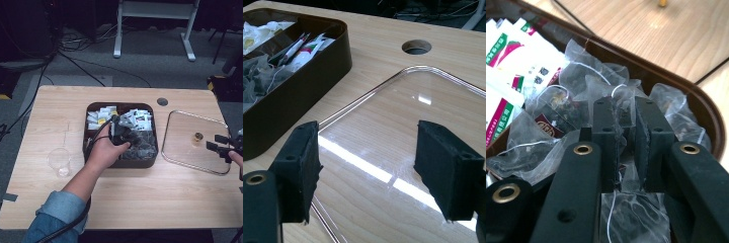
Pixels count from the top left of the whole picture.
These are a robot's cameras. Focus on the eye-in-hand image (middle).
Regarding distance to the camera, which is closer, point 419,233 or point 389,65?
point 419,233

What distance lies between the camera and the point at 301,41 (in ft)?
1.105

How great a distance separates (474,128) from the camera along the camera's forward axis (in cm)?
26.0

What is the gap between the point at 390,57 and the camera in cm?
37.3

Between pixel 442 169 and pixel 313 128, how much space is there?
5.3 centimetres

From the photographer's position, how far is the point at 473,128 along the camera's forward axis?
0.260 metres

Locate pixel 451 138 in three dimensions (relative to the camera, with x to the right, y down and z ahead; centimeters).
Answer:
(3.2, 0.6, 8.5)

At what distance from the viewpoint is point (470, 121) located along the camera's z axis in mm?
267

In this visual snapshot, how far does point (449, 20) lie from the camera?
181.2 cm

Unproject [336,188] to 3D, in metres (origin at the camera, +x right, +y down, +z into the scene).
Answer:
(-0.029, 0.069, 0.223)

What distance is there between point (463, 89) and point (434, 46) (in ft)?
0.383

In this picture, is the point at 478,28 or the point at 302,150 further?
the point at 478,28

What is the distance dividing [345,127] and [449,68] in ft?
0.603

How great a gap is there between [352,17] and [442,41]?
0.699 ft

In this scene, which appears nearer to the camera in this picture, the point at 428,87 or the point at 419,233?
the point at 419,233

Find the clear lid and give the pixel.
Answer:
(448, 101)

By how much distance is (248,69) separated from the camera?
0.292 m

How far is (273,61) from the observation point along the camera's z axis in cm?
30.9
